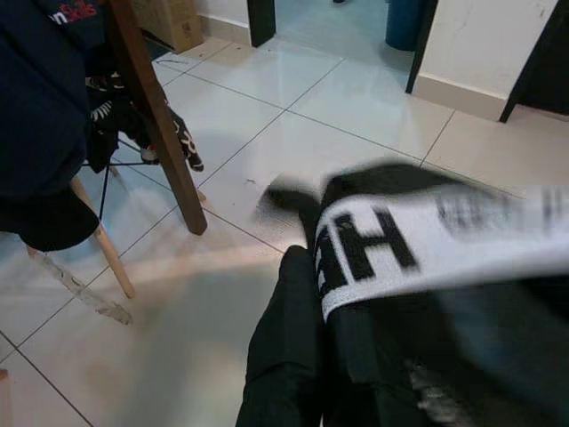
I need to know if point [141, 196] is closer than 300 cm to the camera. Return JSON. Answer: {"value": true}
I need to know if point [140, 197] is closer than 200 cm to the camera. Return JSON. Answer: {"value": true}
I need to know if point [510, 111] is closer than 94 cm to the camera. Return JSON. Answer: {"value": false}
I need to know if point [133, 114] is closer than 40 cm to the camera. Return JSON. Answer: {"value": false}
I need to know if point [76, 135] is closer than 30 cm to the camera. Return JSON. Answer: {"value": false}
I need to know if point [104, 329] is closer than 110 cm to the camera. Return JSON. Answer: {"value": true}
